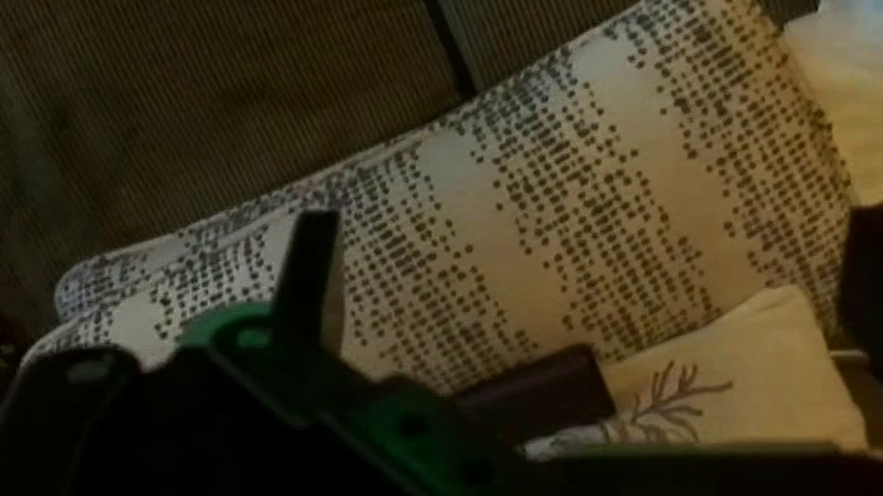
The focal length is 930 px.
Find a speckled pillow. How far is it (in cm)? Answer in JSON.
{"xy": [622, 194], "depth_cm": 58.5}
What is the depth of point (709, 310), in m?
0.610
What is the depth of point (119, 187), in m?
0.744
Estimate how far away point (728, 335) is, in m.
0.605
